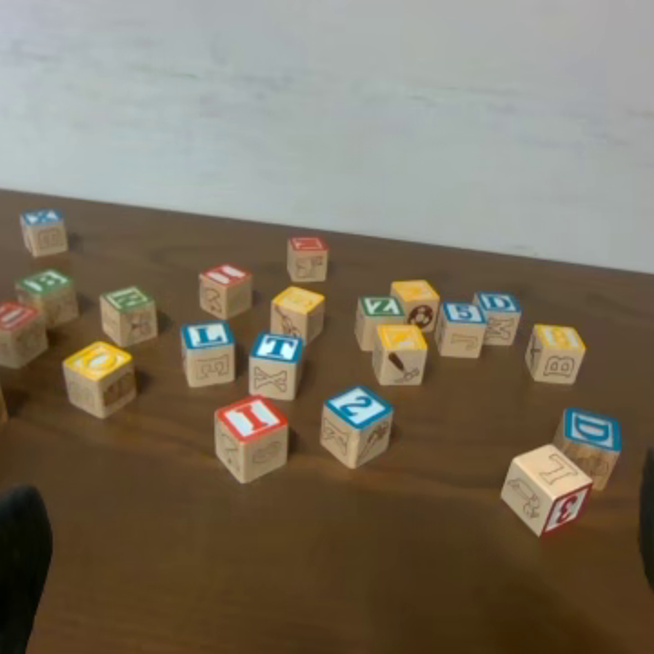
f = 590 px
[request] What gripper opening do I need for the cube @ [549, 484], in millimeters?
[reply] 45 mm
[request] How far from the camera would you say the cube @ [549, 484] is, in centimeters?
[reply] 29.7 cm
